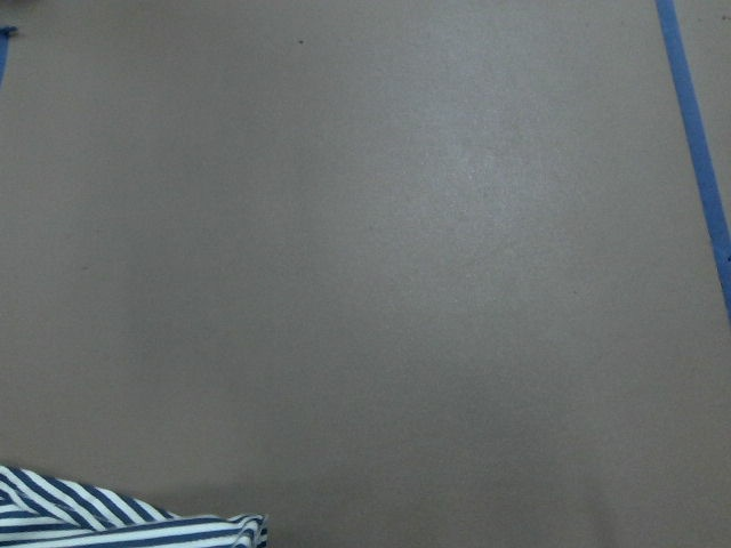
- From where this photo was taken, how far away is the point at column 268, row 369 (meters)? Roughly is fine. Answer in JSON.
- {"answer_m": 0.26}
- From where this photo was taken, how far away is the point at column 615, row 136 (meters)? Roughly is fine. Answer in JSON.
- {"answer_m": 0.29}
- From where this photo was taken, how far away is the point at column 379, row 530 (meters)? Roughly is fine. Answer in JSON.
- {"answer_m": 0.23}
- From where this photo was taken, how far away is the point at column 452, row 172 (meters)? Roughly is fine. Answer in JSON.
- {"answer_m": 0.29}
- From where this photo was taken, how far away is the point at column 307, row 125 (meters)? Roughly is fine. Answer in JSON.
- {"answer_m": 0.30}
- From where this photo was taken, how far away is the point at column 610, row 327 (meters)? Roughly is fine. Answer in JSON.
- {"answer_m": 0.26}
